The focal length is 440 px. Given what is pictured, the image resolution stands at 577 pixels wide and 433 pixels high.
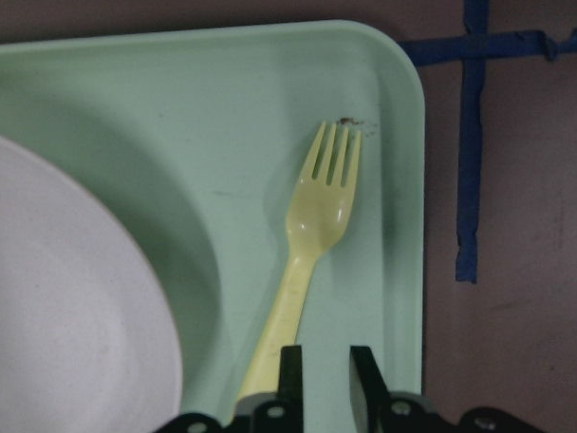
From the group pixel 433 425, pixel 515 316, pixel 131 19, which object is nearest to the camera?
pixel 433 425

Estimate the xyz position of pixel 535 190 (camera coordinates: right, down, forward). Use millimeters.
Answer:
(110, -12, 194)

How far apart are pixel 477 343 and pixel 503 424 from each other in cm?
11.8

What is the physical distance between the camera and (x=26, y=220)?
177 millimetres

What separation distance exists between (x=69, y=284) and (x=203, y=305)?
0.186 feet

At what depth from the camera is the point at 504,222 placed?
7.78 inches

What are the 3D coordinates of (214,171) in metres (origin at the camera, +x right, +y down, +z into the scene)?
(-0.031, -0.019, 0.182)

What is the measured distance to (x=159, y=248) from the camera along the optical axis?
18.9 centimetres

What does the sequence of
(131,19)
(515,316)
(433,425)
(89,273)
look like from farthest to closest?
1. (515,316)
2. (89,273)
3. (131,19)
4. (433,425)

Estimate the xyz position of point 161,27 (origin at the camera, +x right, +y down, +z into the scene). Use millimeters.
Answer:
(-48, -72, 167)

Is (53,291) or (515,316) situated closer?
(53,291)

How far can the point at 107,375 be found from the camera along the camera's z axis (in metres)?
0.201

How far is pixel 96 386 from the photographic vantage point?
202mm

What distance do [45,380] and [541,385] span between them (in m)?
0.240

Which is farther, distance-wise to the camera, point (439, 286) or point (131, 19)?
point (439, 286)

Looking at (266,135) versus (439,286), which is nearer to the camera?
(266,135)

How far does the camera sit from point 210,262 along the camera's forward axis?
19.3cm

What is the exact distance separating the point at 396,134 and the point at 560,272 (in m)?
0.106

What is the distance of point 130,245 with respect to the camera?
161 millimetres

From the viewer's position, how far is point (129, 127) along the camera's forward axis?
17.4 cm

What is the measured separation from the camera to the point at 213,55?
17.0cm

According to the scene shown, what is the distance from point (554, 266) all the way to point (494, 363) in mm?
55
